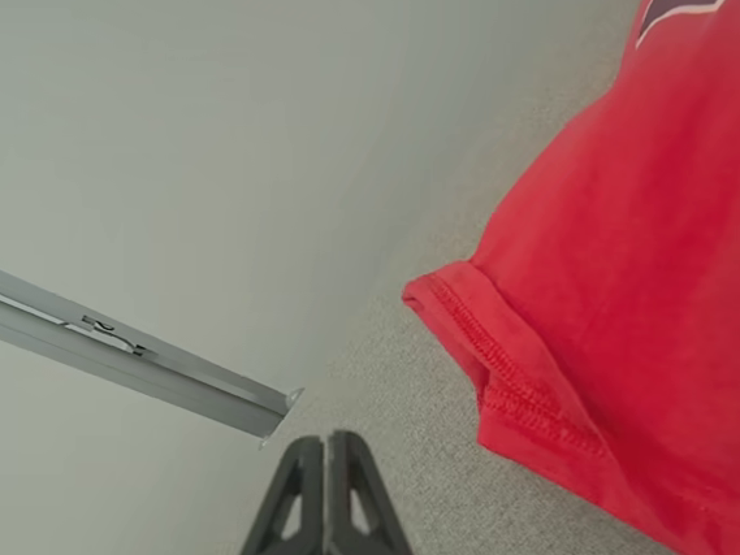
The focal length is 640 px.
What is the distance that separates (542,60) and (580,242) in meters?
0.24

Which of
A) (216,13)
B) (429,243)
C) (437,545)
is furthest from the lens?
(216,13)

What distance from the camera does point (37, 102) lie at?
599 mm

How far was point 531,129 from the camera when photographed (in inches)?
14.37

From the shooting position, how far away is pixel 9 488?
73.2 cm

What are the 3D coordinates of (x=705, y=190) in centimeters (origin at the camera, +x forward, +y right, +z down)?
(16.9, 8.2, -2.1)

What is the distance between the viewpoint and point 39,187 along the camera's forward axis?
0.63m

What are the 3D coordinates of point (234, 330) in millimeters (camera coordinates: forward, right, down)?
(739, -159, 61)

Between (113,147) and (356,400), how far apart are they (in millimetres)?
403

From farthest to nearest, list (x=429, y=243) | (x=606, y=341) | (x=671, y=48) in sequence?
(x=429, y=243) > (x=671, y=48) > (x=606, y=341)

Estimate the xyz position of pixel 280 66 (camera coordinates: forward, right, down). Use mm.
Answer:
(638, -86, -194)

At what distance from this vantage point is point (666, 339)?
6.10 inches

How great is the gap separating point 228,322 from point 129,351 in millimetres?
120

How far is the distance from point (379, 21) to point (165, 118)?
0.22 m

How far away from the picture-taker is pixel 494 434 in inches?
7.04

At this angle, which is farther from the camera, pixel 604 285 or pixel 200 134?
pixel 200 134

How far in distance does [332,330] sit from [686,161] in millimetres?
606

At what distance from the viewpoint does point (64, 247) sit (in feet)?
2.15

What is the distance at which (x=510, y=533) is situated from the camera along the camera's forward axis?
22.4 centimetres

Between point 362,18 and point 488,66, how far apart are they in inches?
5.31

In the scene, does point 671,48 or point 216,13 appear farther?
point 216,13

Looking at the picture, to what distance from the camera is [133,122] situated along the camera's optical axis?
62.5 centimetres

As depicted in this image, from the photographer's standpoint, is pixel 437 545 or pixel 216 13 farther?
pixel 216 13
